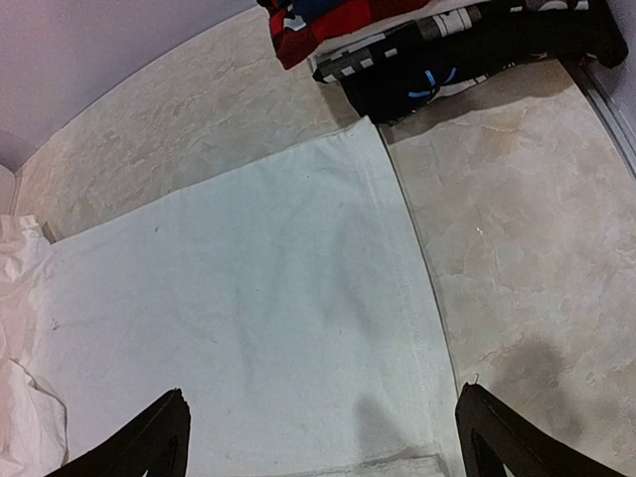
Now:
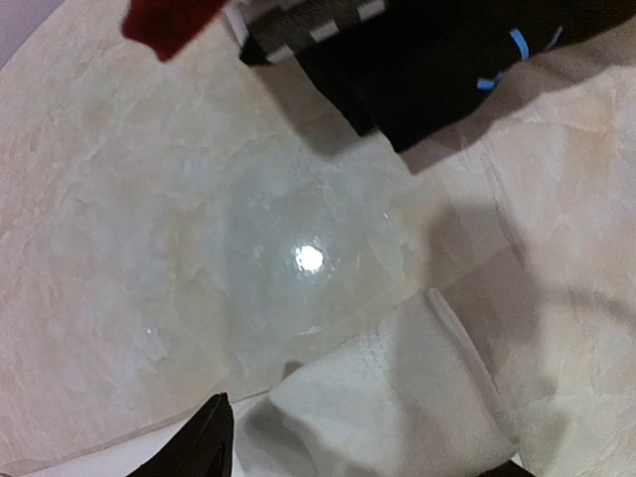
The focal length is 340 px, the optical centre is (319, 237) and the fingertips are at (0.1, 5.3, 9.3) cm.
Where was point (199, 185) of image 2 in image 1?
[282, 141]
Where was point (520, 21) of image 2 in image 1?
[431, 66]
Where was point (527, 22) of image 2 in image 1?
[434, 66]
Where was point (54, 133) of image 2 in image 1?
[194, 107]
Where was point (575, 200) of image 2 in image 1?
[482, 164]
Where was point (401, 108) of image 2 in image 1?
[375, 104]
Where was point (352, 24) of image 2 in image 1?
[359, 69]
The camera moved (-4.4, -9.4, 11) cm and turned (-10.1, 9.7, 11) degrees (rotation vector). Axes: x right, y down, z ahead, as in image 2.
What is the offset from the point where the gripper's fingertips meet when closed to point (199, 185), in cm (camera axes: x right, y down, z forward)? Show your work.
In image 1: (282, 141)
Lens distortion: small
With the camera's turn undone = (282, 141) rotated by (10.1, -9.7, -11) degrees = (191, 83)
Disparity in y = 83 - 185 = -102 px
Pixels from centre = 83 - 237 = -154 px
Depth = (focal length * move down - pixels from centre * move ahead) / disparity = (340 * (-9.4) - (-154) * 11) / (-102) = (-3196 - (-1694)) / (-102) = -1502 / (-102) = 14.7 cm
Right of the camera ≈ -5.5 cm
Down from the camera ≈ -2.4 cm
Offset = (right, down, depth) - fingertips = (-5.5, -2.4, 14.7) - (0.1, 5.3, 9.3) = (-5.6, -7.7, 5.4) cm
Between the fingers? no
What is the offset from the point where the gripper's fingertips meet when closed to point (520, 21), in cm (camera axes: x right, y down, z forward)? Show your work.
In image 1: (431, 66)
Lens distortion: too large to triangulate
Depth ≈ 7.4 cm
Right of the camera ≈ 6.0 cm
Down from the camera ≈ -6.4 cm
Offset = (right, down, depth) - fingertips = (6.0, -6.4, 7.4) - (0.1, 5.3, 9.3) = (5.9, -11.7, -1.9) cm
Between the fingers? no
